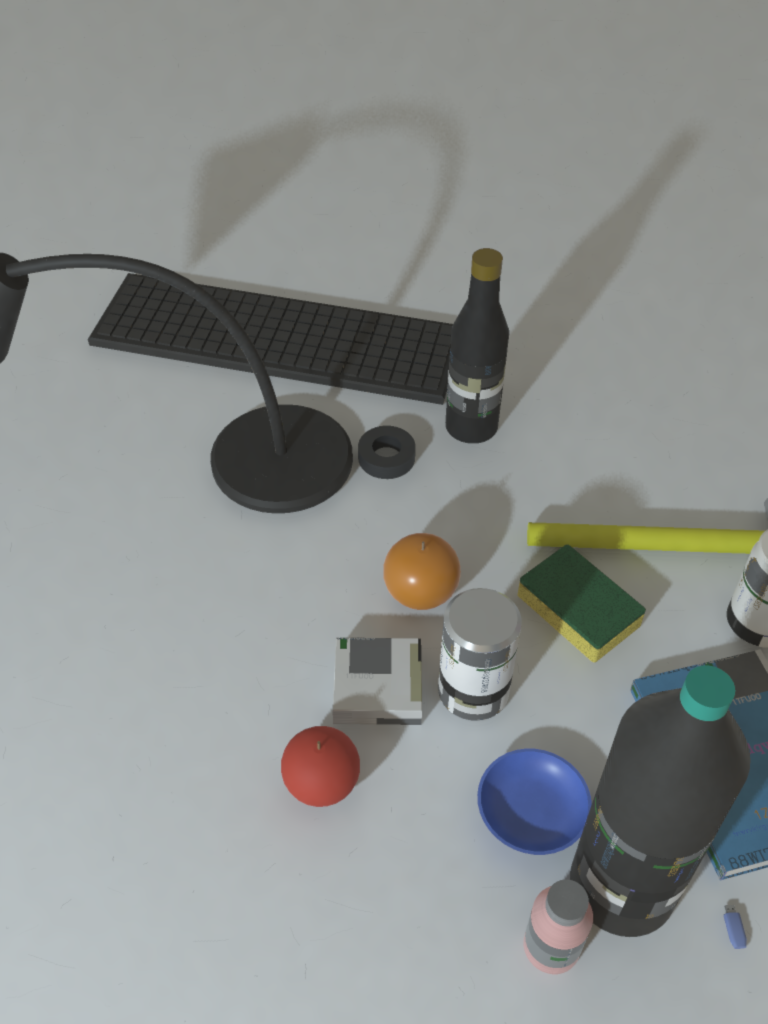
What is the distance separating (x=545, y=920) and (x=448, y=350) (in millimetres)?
699

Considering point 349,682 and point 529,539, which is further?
point 529,539

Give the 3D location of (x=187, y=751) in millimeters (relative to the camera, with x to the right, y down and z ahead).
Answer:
(-176, 214, 991)

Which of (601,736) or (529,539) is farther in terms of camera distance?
(529,539)

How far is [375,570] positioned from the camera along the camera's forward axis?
1.122 m

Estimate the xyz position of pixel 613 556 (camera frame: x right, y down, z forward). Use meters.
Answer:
(0.235, 0.046, 1.136)

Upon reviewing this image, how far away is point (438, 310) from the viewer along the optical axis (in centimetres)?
138.4

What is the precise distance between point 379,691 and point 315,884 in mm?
178

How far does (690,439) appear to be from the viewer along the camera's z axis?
124.3 cm

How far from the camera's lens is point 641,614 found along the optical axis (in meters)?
1.055

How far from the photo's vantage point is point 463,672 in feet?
3.122

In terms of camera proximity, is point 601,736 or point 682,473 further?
point 682,473

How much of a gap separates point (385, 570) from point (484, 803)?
9.54 inches

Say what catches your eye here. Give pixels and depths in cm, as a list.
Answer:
- box (377, 681): 100.9 cm
- keyboard (282, 338): 132.3 cm

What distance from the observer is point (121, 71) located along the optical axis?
1754 millimetres

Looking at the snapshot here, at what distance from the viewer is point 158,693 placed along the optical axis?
1029 millimetres

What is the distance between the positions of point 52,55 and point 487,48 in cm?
70.3

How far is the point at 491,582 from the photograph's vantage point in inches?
43.84
